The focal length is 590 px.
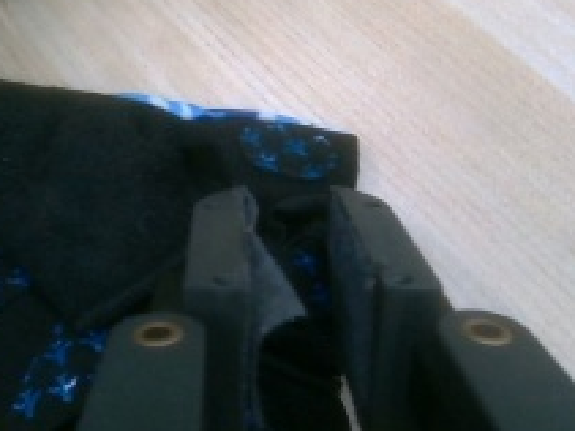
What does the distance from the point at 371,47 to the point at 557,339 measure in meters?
0.071

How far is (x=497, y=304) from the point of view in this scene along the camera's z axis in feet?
0.370

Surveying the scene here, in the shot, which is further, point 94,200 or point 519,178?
point 519,178

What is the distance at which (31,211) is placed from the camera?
0.089m

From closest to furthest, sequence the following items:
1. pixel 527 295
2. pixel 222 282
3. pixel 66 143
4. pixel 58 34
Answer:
pixel 222 282
pixel 66 143
pixel 527 295
pixel 58 34

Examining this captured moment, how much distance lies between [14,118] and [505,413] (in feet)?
0.275

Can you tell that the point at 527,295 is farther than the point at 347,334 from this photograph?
Yes

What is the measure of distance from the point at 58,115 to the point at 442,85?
0.081 m

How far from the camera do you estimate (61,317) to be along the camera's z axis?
0.085 metres

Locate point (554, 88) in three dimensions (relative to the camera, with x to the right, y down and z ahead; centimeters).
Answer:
(5.7, -2.7, 13.1)

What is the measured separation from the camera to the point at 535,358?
6.4 centimetres

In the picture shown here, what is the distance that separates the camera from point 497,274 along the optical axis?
0.115m

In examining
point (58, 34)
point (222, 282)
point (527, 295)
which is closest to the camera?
point (222, 282)

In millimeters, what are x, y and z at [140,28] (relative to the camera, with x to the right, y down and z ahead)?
(-35, -45, 138)

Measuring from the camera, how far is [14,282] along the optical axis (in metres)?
0.088

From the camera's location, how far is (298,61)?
134 mm

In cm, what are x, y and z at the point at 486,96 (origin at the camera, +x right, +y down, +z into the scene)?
(4.2, -2.5, 13.1)

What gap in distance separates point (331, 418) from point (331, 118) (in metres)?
0.066

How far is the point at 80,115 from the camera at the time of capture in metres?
0.095

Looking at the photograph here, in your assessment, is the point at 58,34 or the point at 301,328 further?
the point at 58,34

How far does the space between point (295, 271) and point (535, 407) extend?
0.129ft

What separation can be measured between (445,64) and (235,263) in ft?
0.271

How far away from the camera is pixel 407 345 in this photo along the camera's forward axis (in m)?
0.072
